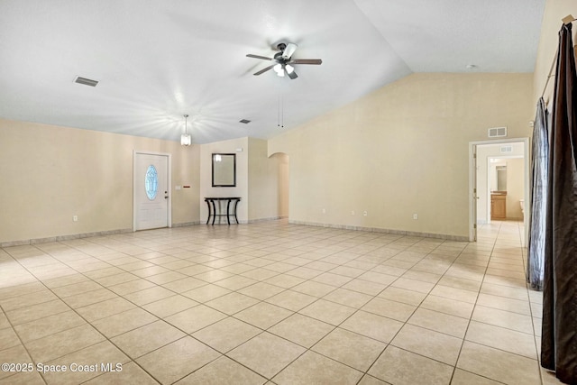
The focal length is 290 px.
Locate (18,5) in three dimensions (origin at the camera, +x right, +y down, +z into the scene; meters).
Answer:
(-2.98, -2.06, 3.17)

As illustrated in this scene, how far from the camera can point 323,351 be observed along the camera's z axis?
6.85ft

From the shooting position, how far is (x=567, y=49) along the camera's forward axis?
5.85 ft

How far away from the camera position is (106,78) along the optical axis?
4.77 meters

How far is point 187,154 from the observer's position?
8.90 m

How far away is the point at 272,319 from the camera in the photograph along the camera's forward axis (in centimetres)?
259

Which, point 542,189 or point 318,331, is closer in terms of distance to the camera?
point 318,331

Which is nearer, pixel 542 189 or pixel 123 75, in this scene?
pixel 542 189

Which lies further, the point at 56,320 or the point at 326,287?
the point at 326,287

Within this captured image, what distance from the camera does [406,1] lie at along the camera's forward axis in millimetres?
3766

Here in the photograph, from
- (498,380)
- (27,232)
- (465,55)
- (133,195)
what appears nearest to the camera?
(498,380)

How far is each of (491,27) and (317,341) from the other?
180 inches

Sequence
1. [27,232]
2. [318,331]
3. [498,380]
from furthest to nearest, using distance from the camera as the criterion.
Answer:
[27,232]
[318,331]
[498,380]

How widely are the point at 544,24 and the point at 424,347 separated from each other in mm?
3966

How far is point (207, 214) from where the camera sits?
9359 millimetres

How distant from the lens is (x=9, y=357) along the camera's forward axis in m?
2.02

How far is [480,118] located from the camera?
19.4 ft

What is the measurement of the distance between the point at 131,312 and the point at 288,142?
286 inches

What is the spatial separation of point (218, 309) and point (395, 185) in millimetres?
5532

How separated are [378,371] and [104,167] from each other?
753 cm

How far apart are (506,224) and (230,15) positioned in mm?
9544

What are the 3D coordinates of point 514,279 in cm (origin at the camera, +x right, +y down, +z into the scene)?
(287, 111, 366)

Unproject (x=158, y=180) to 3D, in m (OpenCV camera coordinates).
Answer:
(-3.73, -0.34, 8.23)
